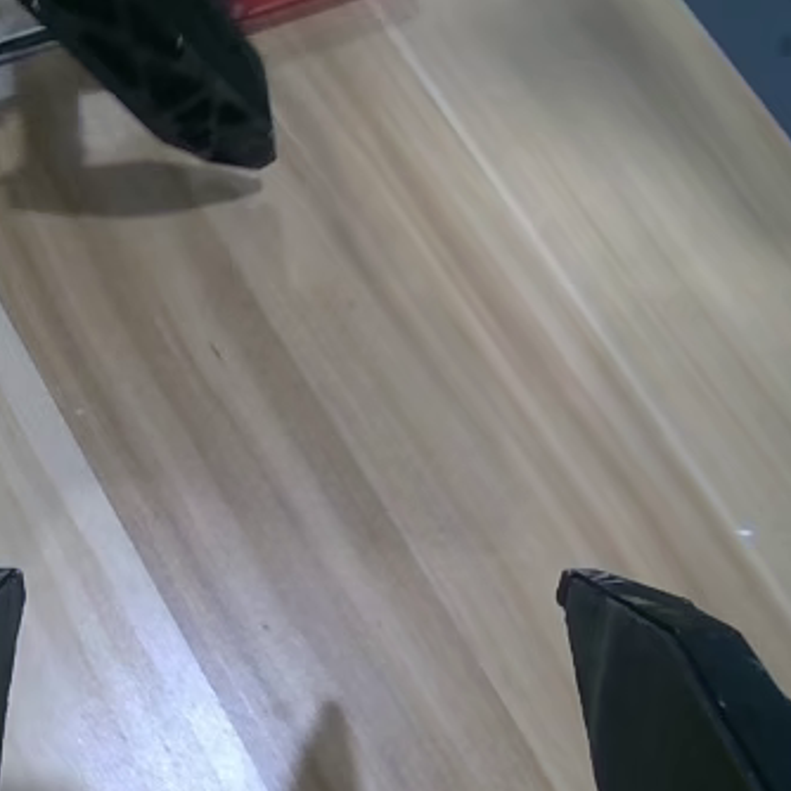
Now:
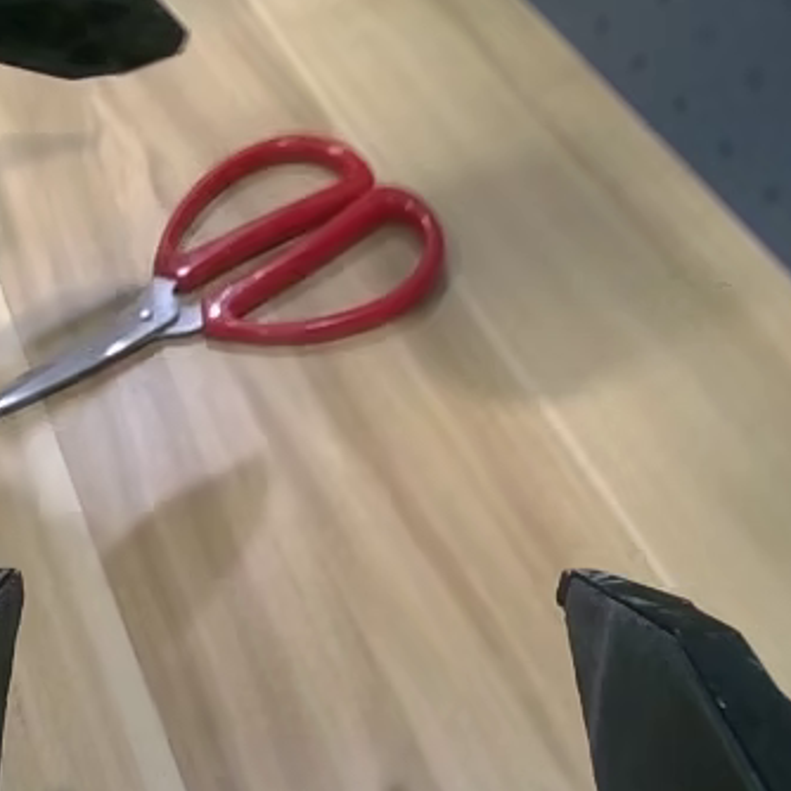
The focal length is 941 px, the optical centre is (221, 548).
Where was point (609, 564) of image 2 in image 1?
[405, 104]
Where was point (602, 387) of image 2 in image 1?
out of view
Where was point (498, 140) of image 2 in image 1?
out of view
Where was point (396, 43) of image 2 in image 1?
out of view
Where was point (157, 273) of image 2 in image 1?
out of view
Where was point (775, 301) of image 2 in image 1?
out of view
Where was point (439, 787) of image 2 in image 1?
[259, 295]
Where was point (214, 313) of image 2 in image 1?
out of view
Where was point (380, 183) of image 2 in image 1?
out of view
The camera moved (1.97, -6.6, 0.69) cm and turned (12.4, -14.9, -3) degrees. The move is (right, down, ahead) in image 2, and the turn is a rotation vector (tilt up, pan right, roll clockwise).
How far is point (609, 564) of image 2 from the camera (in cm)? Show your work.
Same point in image 1: (405, 104)
Lens distortion: small
Without the rotation = (405, 104) rotated by (-12.4, 14.9, 3) degrees = (673, 323)
Parallax in y = 323 - 564 = -241 px
Pixels from centre = 323 - 548 = -225 px
Depth = (focal length * move down - pixels from centre * move ahead) / parallax = (941 * (-6.6) - (-225) * 0.69) / (-241) = (-6210.6 - (-155.25)) / (-241) = -6055.35 / (-241) = 25.1 cm
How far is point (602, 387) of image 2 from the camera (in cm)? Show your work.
Same point in image 1: out of view, so can't triangulate
Depth ~ 27.7 cm
